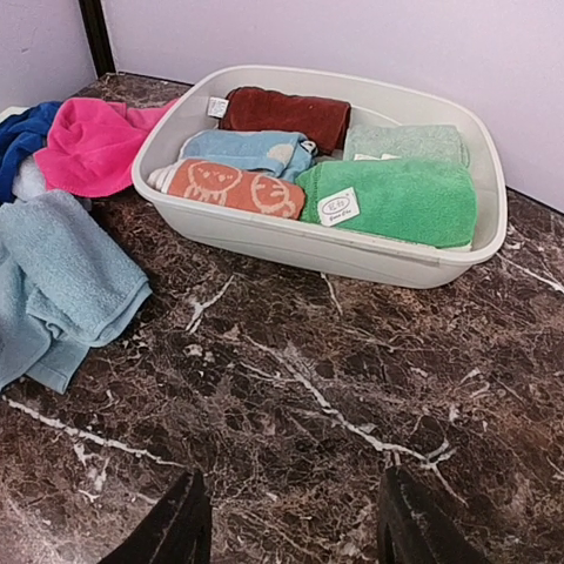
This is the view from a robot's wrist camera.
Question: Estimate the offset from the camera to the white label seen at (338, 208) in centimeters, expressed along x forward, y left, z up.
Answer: (33.9, -4.0, 6.3)

